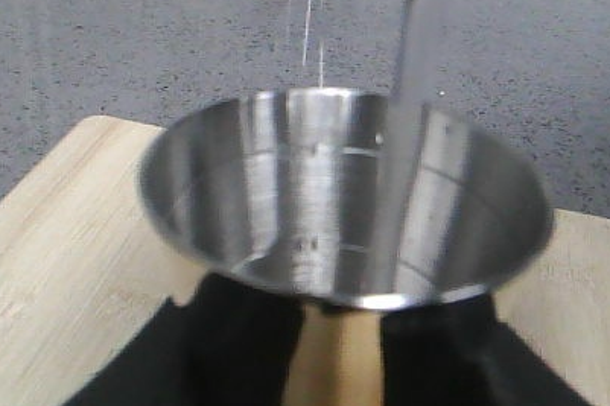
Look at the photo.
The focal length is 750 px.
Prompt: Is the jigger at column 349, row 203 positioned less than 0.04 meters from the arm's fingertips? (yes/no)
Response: yes

